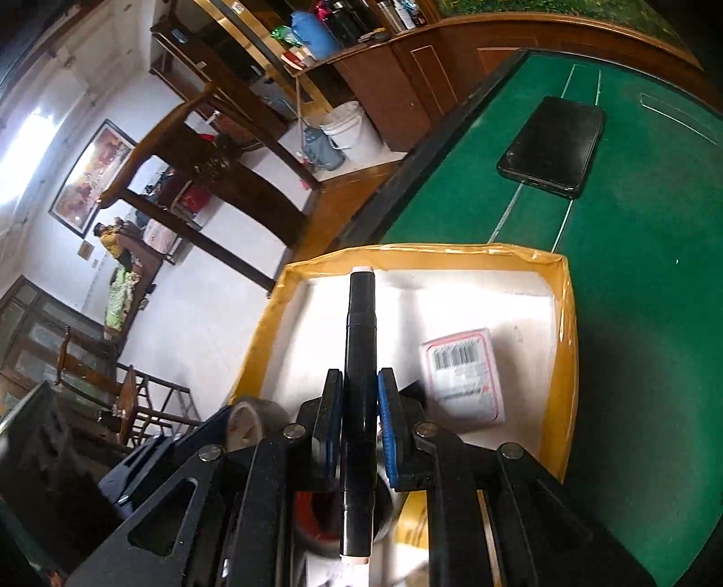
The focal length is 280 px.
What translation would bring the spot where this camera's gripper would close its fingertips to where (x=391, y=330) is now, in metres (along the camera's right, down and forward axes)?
(0.019, -0.020, 0.046)

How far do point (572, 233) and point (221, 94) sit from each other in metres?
3.674

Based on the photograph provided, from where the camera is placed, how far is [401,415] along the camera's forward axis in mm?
86

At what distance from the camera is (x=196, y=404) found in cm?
155.5

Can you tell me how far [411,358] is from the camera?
161 mm

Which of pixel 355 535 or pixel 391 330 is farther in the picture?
pixel 391 330

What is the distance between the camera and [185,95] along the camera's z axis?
2.698 m

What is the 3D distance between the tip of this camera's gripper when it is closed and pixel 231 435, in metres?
0.083

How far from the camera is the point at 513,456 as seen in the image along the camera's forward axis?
0.205 ft

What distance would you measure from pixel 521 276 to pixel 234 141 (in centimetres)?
426.0

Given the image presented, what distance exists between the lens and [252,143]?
123.44 inches

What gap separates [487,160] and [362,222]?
13.1 centimetres

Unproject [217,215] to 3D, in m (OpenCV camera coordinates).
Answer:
(-1.690, -1.046, 2.850)

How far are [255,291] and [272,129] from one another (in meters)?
2.340

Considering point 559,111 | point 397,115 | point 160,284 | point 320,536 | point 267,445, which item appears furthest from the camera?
point 160,284

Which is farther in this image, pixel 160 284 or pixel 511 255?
pixel 160 284

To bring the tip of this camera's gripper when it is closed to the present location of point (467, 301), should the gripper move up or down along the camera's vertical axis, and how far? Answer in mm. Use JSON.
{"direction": "up", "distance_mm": 38}

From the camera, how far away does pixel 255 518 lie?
43 mm

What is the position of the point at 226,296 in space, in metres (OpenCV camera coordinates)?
(-0.996, -0.051, 1.895)

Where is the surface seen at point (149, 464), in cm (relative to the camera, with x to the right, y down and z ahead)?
(-12.8, 9.8, 11.0)

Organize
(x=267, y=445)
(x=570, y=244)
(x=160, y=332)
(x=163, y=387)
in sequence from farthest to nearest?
1. (x=160, y=332)
2. (x=163, y=387)
3. (x=570, y=244)
4. (x=267, y=445)

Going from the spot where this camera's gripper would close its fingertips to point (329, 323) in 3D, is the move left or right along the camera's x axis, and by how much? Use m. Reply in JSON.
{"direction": "left", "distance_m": 0.024}

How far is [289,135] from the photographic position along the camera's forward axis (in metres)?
2.706

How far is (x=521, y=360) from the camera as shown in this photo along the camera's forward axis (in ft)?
0.424

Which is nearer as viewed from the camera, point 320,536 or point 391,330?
point 320,536

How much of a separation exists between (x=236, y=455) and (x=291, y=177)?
97.02 inches

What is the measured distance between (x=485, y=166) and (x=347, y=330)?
0.633ft
